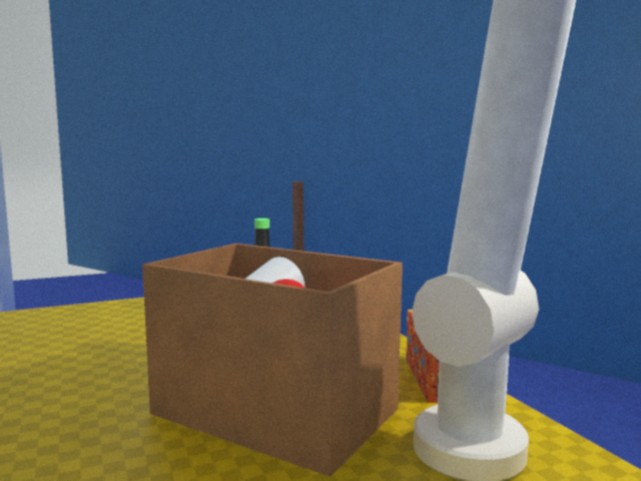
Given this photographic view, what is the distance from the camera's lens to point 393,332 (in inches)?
30.66

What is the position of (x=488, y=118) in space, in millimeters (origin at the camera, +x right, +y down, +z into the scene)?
(178, -129, 594)

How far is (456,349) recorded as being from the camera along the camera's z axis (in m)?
0.635

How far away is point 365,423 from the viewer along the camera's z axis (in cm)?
72.4

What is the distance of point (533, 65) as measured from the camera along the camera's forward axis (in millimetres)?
564

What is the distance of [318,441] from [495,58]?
1.537 ft

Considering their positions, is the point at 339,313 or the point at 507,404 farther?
the point at 507,404

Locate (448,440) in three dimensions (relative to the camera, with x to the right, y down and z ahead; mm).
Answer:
(152, 239, 667)

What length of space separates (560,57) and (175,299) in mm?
541

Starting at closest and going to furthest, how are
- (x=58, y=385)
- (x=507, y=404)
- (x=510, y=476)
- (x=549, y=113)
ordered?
(x=549, y=113)
(x=510, y=476)
(x=507, y=404)
(x=58, y=385)

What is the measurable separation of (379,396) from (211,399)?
0.733ft

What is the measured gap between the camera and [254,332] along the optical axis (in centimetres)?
68.1

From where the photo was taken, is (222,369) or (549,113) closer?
(549,113)

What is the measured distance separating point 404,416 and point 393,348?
103 millimetres

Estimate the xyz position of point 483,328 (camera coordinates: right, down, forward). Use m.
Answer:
(0.177, 0.095, 0.608)

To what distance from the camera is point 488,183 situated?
23.74 inches

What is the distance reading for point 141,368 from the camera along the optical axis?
970mm

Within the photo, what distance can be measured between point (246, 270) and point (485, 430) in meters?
0.448

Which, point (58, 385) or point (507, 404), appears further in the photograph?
point (58, 385)

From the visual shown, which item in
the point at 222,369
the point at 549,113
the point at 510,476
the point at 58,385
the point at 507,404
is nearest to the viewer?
the point at 549,113

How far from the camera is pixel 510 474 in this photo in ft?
2.115

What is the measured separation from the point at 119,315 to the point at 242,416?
671 millimetres

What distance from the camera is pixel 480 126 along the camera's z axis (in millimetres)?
605
